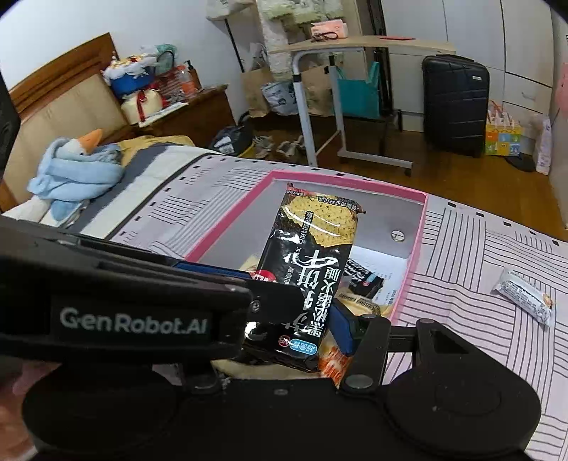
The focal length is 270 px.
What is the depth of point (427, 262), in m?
0.31
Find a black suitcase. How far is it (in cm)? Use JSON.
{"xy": [456, 82], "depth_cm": 87.0}
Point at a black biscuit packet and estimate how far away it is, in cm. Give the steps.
Position in the image: (312, 234)
Endpoints: (258, 265), (337, 288)
Size in pixels = sqrt((337 - 258)**2 + (288 - 265)**2) = 82 px
Real size ~ 4.6 cm
Distance = focal length * real size / size in pixels = 270 * 4.6 / 82 = 15.1 cm
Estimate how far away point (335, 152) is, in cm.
127.1
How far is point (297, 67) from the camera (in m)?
0.74
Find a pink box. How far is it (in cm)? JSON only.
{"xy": [239, 235], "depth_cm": 32.7}
